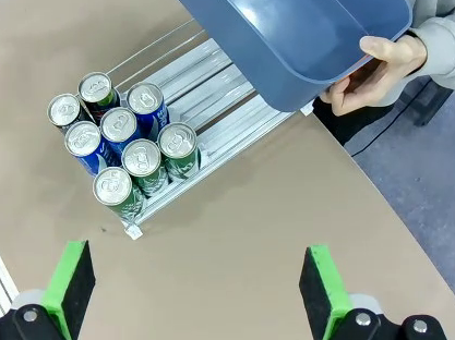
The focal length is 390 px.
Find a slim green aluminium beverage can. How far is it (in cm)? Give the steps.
Position in the image: (177, 142)
Edge pixels: (164, 155), (196, 145)
Apparent size = √((196 - 164)² + (155 - 145)²) = 34 px
True size ≈ 4.4 cm
Distance = focal length · true size / apparent size = 390 · 4.4 / 34 = 50.5 cm
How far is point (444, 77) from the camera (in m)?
0.457
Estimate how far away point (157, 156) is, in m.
0.511
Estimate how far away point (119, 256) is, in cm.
60.5
